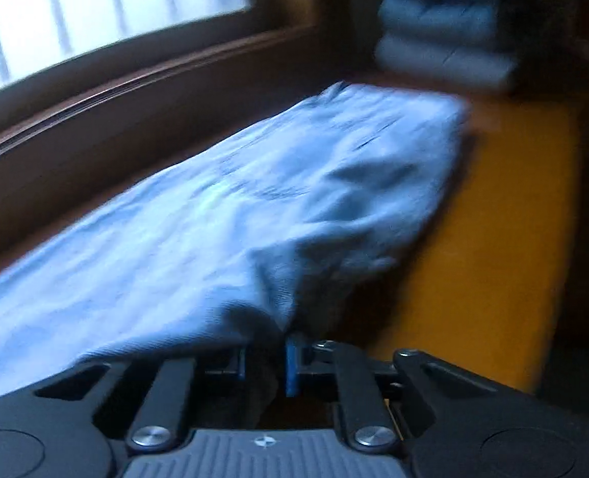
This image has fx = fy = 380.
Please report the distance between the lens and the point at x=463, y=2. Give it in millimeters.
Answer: Maybe 425 millimeters.
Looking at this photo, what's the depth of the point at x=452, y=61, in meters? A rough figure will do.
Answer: 0.49 meters or so.
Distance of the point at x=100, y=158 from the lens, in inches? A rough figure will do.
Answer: It's 15 inches away.
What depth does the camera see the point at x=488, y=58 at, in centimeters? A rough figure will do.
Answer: Estimated at 46 centimeters.
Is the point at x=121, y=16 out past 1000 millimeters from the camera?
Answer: No.
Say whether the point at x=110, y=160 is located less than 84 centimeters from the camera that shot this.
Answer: Yes.
